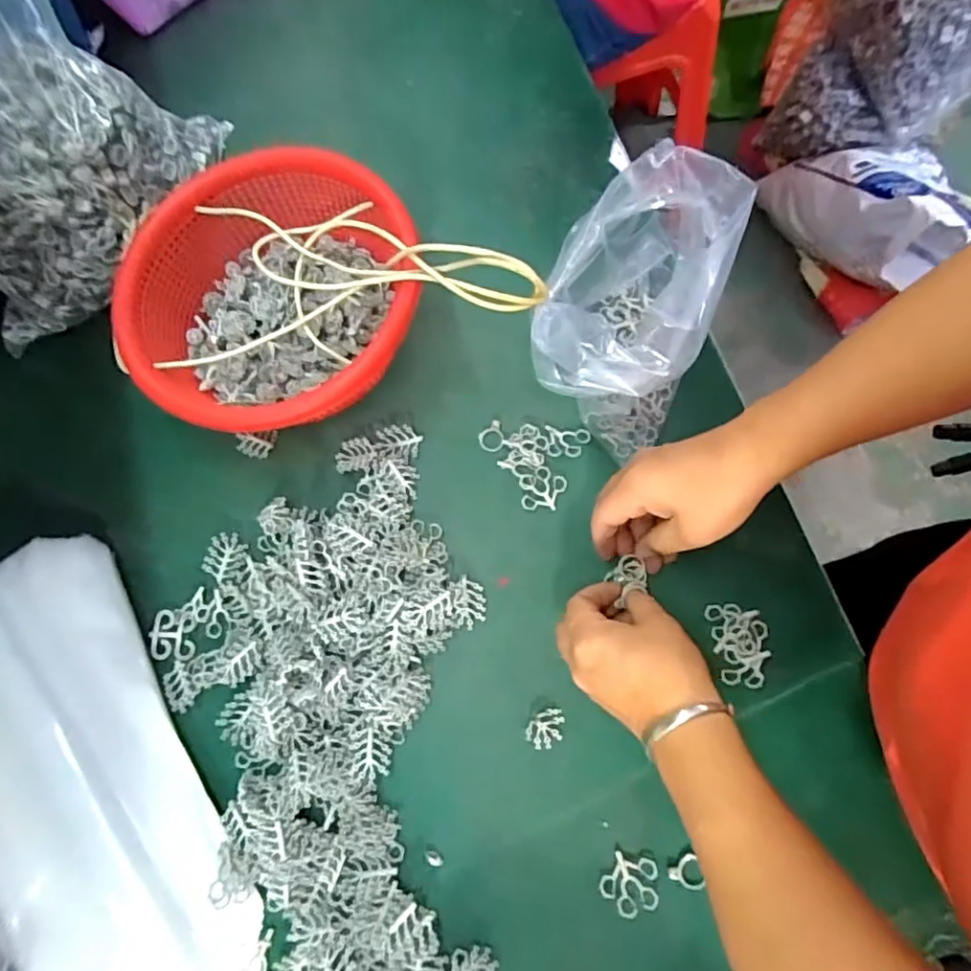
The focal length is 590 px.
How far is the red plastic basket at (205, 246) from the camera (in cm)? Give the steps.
Opposite edges: (112, 291), (421, 289)
Real span ~ 24.0 cm
Span in the image = sqrt((421 - 112)**2 + (291 - 289)**2) = 309 px
Distance = focal length * real span / span in the image = 590 * 24.0 / 309 = 45.8 cm
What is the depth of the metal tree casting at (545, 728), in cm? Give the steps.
Opposite edges: (547, 706), (547, 750)
Real span ~ 3.0 cm
Span in the image = 750 - 706 = 44 px
Distance = focal length * real span / span in the image = 590 * 3.0 / 44 = 40.2 cm
